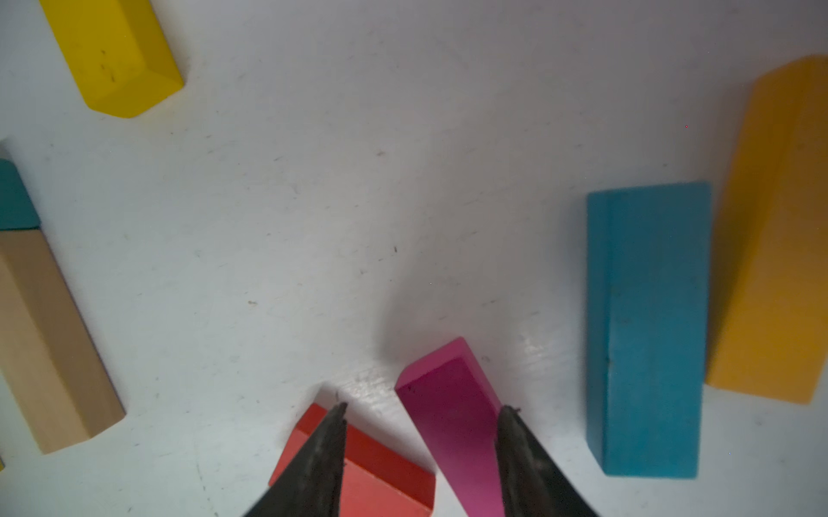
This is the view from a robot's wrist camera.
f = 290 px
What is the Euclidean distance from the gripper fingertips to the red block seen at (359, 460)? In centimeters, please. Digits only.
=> 3.8
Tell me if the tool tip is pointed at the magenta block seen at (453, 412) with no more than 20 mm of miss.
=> yes
